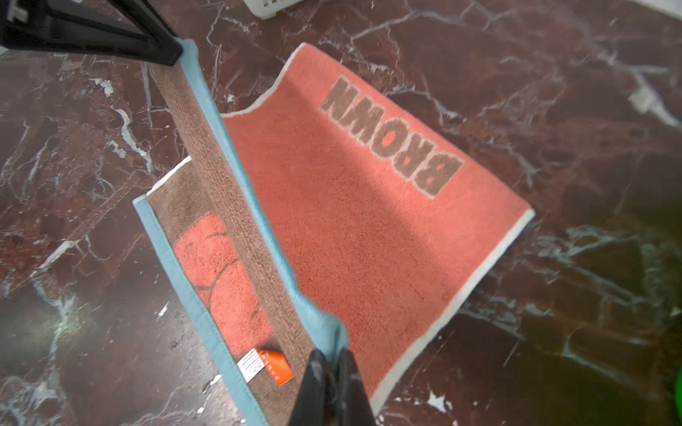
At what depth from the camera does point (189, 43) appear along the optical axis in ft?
0.549

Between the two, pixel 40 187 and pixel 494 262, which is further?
pixel 40 187

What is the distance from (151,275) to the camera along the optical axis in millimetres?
224

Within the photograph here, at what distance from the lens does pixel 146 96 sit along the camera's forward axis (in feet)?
1.004

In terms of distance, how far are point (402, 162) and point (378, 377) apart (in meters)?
0.158

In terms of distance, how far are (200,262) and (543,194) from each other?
0.968 feet

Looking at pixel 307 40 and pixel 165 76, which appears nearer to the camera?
pixel 165 76

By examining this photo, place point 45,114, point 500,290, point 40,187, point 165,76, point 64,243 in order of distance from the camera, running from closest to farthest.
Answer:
point 165,76 < point 500,290 < point 64,243 < point 40,187 < point 45,114

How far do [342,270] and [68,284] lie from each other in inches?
10.41

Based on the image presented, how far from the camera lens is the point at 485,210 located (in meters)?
0.203

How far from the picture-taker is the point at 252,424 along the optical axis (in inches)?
6.95

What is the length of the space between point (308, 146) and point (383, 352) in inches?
6.99

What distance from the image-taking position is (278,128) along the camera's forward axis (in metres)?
0.258

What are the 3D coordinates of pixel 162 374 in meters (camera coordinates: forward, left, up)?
(0.194, 0.143, -0.121)

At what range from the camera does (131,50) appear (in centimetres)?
15.0

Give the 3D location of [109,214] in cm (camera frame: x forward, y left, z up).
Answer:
(25.2, 24.1, -0.1)

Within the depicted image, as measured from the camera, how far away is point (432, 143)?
0.226 m

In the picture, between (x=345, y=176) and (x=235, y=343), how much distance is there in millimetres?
158

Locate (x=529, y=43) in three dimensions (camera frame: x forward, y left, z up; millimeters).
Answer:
(269, -189, 160)

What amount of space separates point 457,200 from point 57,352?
1.191 ft

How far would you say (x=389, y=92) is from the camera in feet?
0.876

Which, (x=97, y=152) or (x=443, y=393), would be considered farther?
(x=97, y=152)

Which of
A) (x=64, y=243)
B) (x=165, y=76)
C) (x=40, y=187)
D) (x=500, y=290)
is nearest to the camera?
(x=165, y=76)
